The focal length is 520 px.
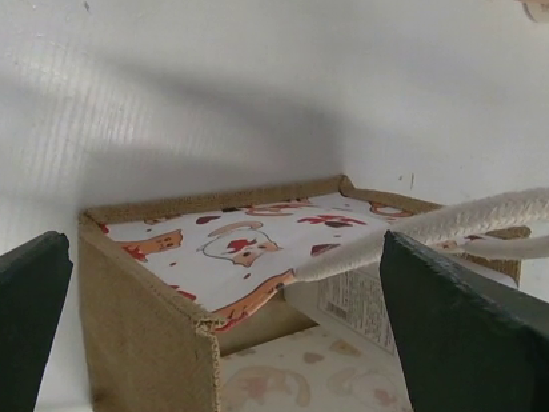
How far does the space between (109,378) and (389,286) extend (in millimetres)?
228

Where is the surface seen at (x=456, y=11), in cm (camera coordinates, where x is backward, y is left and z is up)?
(-46.4, -15.9, 17.1)

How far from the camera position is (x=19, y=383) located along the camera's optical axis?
114 millimetres

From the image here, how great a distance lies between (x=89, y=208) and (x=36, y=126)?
0.194 ft

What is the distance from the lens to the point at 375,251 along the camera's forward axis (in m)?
0.185

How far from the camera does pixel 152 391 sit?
10.21 inches

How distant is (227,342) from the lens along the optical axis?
0.397m

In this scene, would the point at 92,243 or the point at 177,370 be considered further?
the point at 92,243

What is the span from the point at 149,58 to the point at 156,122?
0.130ft

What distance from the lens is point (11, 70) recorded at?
0.865ft

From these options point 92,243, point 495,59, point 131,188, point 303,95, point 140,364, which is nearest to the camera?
point 140,364

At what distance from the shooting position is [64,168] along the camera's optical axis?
295mm

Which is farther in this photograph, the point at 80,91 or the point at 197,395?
the point at 80,91

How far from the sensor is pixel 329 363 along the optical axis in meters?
0.388

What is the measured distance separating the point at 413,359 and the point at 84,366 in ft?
0.885

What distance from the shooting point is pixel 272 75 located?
0.365 m

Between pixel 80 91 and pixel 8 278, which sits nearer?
pixel 8 278

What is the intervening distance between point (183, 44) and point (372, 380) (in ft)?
0.842

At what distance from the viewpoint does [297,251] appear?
0.239 m

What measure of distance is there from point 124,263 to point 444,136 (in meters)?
0.347

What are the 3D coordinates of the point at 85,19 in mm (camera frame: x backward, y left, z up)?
(-280, 106, 105)

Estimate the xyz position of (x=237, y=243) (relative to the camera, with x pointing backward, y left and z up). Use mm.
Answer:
(-264, 19, -18)

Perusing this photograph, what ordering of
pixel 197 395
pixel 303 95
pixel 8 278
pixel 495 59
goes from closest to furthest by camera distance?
pixel 8 278 → pixel 197 395 → pixel 303 95 → pixel 495 59
